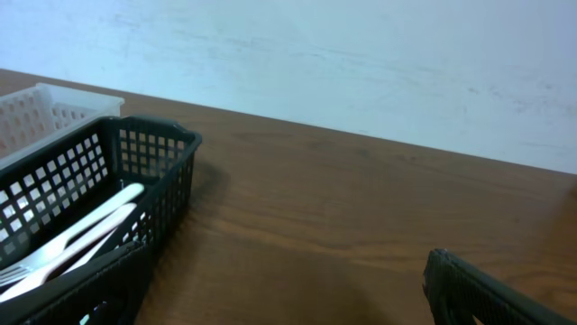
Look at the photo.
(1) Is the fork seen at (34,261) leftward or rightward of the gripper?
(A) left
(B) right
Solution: A
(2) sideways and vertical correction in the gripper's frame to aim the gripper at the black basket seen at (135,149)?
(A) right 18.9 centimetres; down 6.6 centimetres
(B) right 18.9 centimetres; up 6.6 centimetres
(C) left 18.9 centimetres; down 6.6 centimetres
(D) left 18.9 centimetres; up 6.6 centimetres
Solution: C
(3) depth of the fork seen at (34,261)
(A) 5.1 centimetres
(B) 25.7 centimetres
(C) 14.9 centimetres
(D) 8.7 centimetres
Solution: B
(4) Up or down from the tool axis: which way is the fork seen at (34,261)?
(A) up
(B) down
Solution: B
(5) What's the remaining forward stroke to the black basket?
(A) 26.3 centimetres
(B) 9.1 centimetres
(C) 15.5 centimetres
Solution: A
